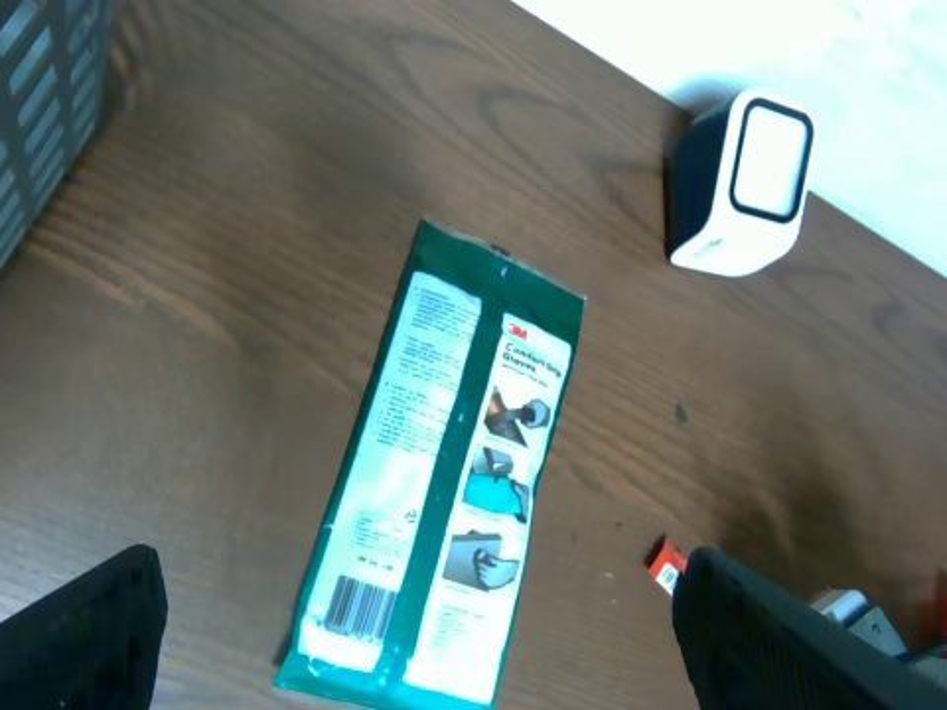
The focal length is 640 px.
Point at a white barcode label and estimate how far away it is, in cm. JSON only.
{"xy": [360, 610], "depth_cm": 36.6}
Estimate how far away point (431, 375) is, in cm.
41.1
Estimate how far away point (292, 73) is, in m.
0.428
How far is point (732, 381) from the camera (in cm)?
52.1
